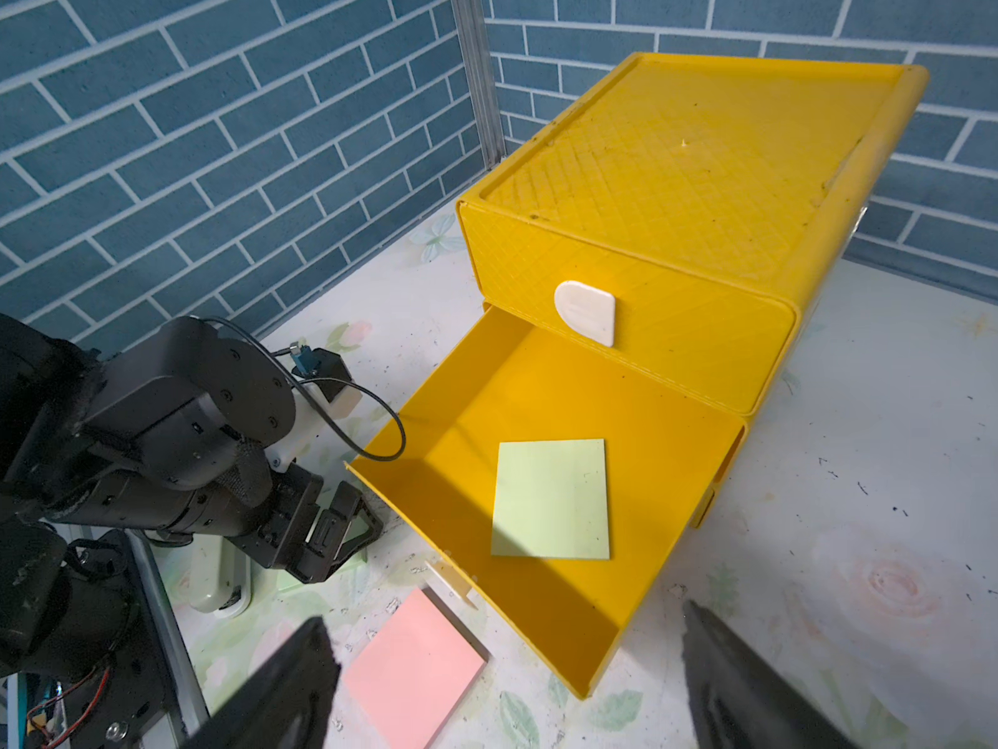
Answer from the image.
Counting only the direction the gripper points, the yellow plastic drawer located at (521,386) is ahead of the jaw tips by 24.6 cm.
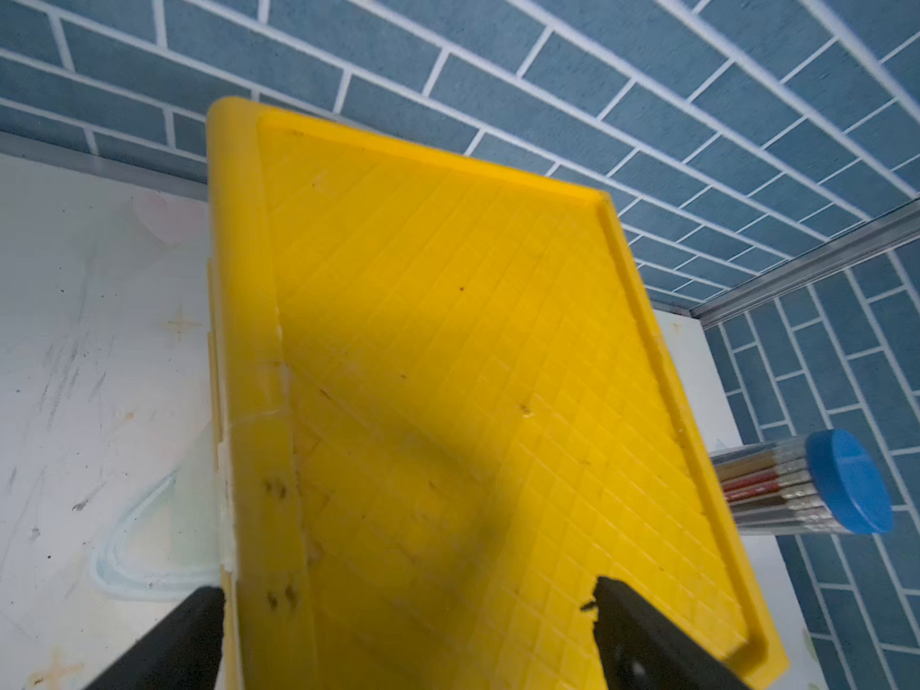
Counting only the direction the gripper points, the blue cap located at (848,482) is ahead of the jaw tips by 13.8 cm.
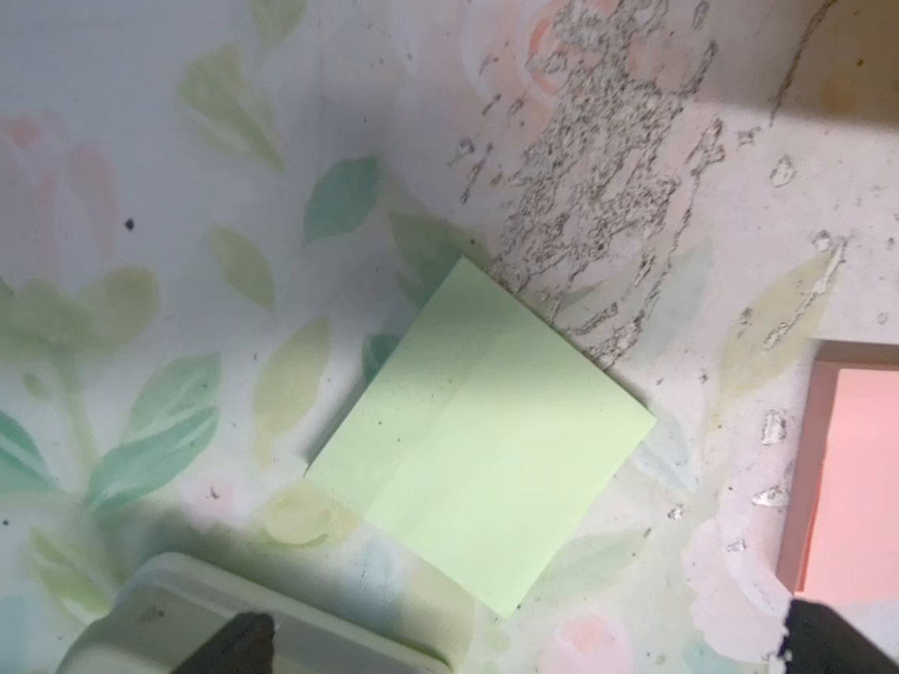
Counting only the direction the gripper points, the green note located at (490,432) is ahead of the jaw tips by 6.6 cm.
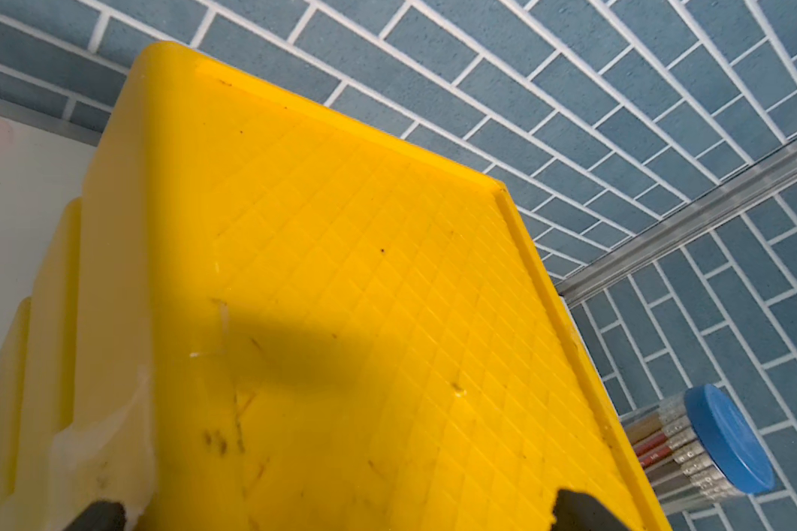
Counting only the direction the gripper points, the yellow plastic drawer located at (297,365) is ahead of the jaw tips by 3.1 cm.
